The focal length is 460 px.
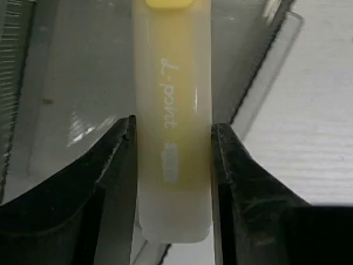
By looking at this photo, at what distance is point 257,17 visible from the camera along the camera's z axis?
261 millimetres

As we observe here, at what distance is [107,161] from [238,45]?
17.6 cm

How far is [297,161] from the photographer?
0.901 feet

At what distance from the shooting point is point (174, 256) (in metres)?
0.296

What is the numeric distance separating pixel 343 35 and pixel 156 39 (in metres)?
0.159

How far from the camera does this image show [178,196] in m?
0.148

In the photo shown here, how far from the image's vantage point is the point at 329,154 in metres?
0.272

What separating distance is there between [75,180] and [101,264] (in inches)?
0.67

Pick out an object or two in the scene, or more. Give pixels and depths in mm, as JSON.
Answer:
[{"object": "yellow highlighter", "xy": [170, 18], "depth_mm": 136}]

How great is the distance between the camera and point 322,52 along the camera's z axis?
261 mm

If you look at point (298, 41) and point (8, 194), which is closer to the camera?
point (298, 41)

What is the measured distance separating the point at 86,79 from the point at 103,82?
11mm

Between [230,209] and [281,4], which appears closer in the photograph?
[230,209]

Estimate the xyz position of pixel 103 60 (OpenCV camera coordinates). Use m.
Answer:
(-0.044, -0.044, 0.277)

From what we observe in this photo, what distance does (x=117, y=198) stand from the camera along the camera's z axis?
0.358ft

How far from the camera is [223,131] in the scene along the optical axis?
132mm

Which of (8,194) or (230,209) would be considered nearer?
(230,209)

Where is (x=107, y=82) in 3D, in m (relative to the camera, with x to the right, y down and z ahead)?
(-0.042, -0.030, 0.279)
